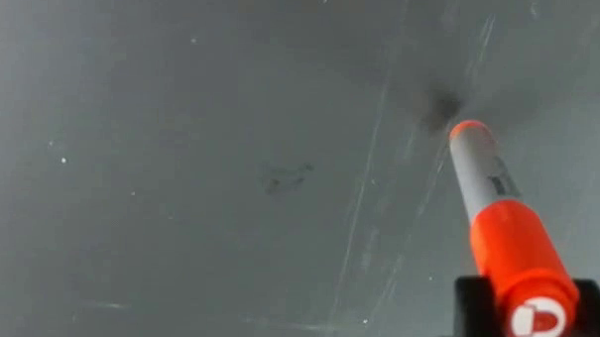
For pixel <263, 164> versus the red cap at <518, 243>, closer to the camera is the red cap at <518, 243>.
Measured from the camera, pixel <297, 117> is 26.7 cm away.
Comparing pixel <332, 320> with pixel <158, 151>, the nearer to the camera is pixel <158, 151>.
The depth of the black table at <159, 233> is 28.3 cm.
